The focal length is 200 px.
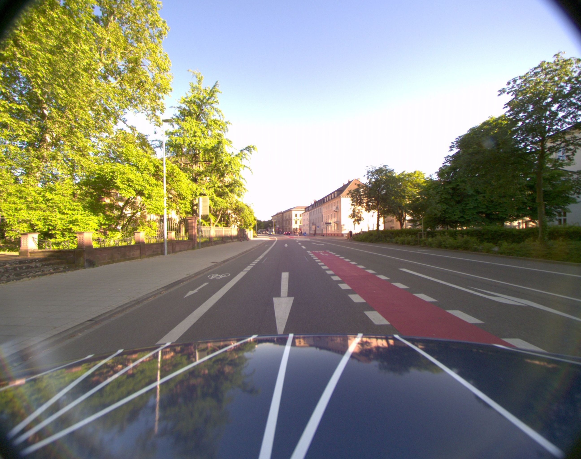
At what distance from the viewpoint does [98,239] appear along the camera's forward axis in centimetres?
1119

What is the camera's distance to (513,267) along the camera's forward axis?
28.7 feet

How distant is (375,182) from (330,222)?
33.5 meters

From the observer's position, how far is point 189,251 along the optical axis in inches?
642

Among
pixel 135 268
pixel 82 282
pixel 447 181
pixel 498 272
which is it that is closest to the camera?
pixel 82 282

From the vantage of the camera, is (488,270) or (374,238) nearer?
(488,270)

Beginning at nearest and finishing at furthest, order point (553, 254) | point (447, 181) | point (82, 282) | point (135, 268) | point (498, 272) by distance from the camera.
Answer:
point (82, 282) < point (498, 272) < point (135, 268) < point (553, 254) < point (447, 181)

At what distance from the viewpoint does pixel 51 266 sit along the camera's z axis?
7736 mm

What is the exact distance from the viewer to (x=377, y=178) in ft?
88.7

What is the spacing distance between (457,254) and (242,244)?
69.5 feet

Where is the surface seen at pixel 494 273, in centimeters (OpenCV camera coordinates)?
(752, 154, 758)

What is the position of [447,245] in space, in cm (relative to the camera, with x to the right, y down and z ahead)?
(1228, 107, 1608)

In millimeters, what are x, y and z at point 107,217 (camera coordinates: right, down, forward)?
(-11412, -908, 12618)

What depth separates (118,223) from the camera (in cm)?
1321

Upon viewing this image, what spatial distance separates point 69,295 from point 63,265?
419 centimetres

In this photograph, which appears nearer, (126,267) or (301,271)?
(301,271)

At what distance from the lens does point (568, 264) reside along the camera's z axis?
29.9 feet

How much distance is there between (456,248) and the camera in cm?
1533

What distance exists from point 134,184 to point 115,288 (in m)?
7.32

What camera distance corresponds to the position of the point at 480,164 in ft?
37.9

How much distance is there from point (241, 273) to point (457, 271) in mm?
8598

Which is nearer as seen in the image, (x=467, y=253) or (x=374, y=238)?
(x=467, y=253)

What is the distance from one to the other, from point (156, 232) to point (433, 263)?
19.8 metres
